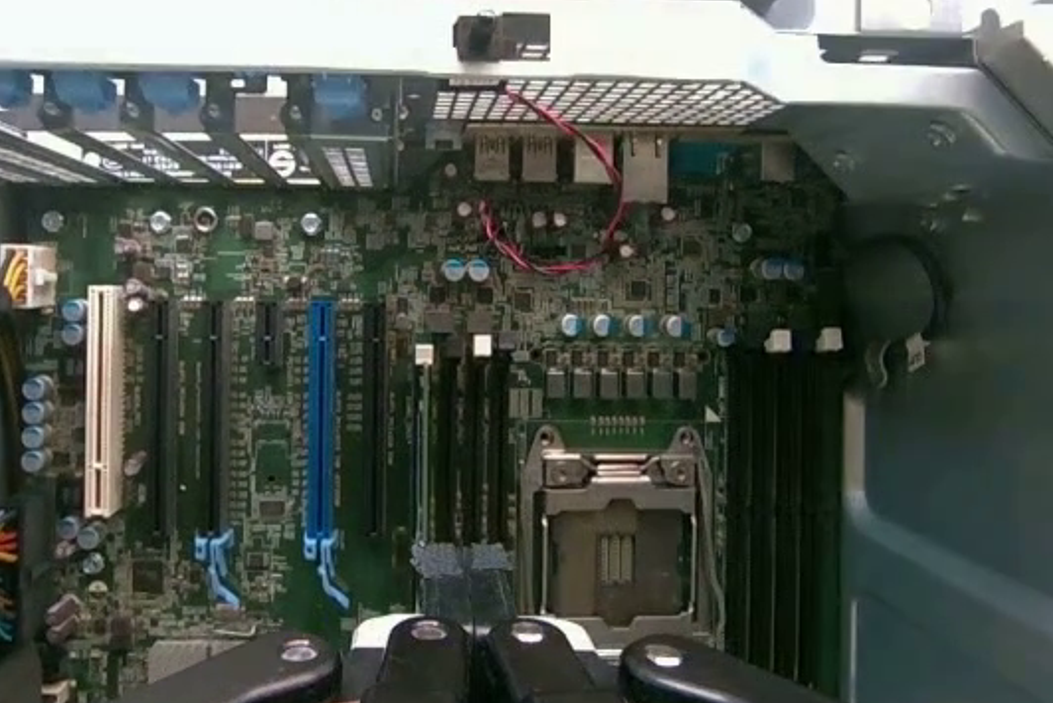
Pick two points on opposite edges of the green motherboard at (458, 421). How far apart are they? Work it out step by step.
Physical size ≈ 27.0 cm
Endpoints: (50, 450), (727, 403)
Size in pixels = √((727 - 50)² + (450 - 403)²) = 679 px
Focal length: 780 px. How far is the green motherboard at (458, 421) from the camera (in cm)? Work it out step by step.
Depth = focal length · physical size / size in pixels = 780 · 27.0 / 679 = 31.0 cm
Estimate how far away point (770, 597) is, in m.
0.311
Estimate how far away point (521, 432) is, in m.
0.310
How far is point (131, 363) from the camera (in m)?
0.305
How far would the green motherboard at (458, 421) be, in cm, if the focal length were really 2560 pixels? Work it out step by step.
Depth = focal length · physical size / size in pixels = 2560 · 27.0 / 679 = 101.8 cm
